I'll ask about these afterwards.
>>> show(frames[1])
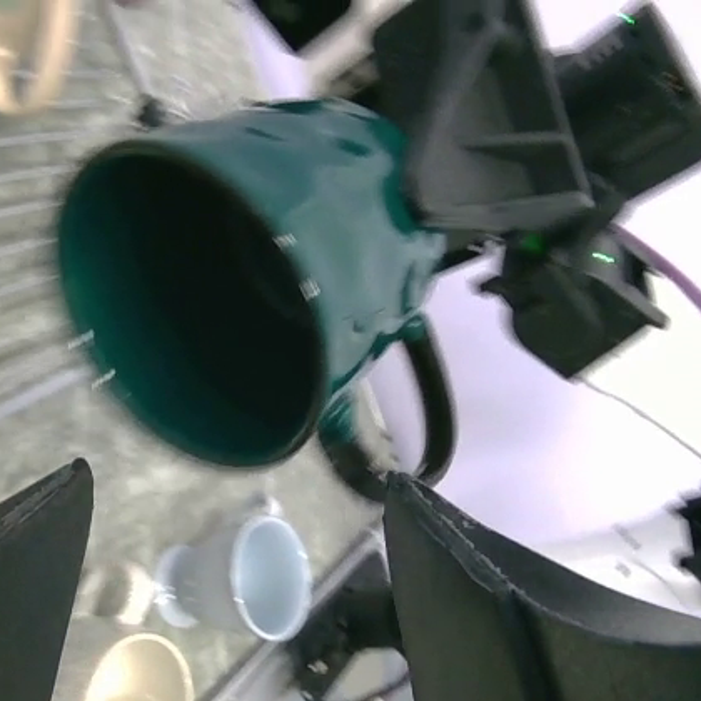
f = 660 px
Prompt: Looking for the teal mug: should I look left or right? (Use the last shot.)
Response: left

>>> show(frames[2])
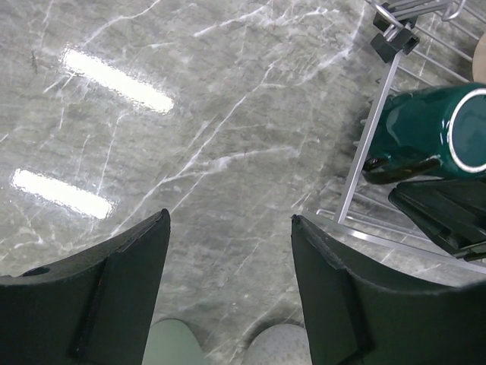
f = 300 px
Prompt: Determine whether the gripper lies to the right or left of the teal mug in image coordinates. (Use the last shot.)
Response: left

